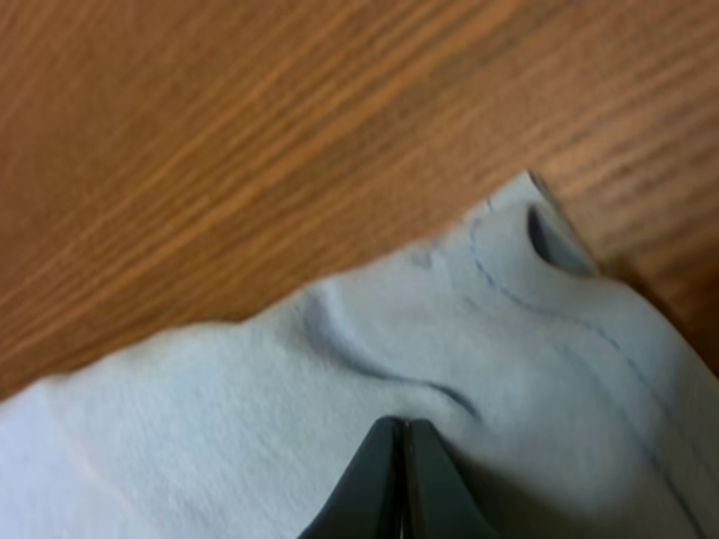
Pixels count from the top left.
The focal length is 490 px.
Depth estimate for the spot at 243,500, please. (Unit: centimeters) A rough figure will do. Format: JSON

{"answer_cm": 12}

Depth estimate for the spot at 268,388, please. (Unit: centimeters) A rough figure will do. Format: JSON

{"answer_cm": 12}

Depth estimate for the spot at 184,232, please. (Unit: centimeters) A rough figure will do. Format: JSON

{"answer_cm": 14}

Depth estimate for the spot at 625,136, please. (Unit: centimeters) A rough figure will do. Format: JSON

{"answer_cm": 8}

Depth estimate for the spot at 474,449, please. (Unit: centimeters) A rough figure will do. Format: JSON

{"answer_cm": 9}

